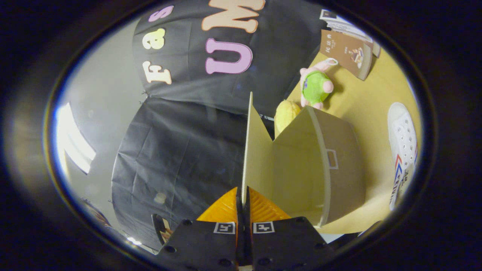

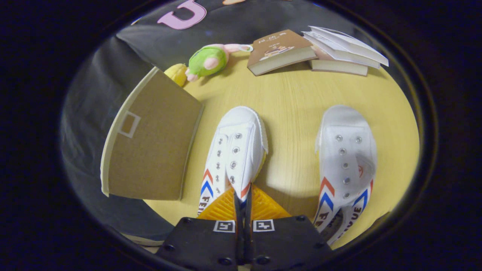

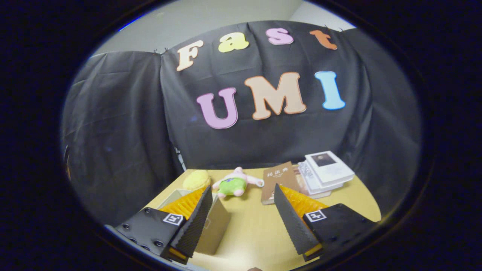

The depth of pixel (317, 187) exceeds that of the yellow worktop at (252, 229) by 6 cm.
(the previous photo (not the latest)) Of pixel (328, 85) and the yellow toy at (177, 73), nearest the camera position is pixel (328, 85).
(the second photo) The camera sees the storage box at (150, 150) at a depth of 17 cm.
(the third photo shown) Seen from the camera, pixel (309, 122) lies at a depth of 73 cm.
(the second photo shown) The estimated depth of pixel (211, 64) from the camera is 26 cm.
